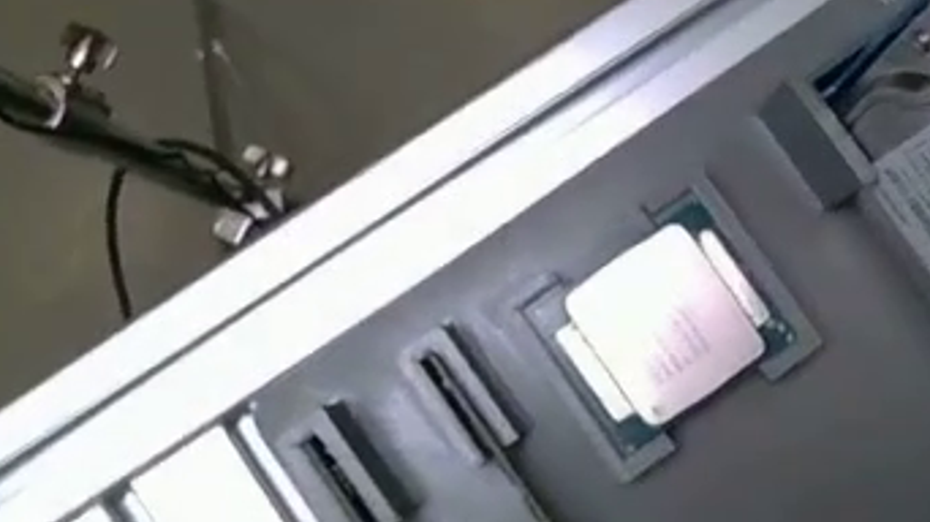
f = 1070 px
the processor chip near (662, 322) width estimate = 3.8 cm
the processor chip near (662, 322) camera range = 27.5 cm
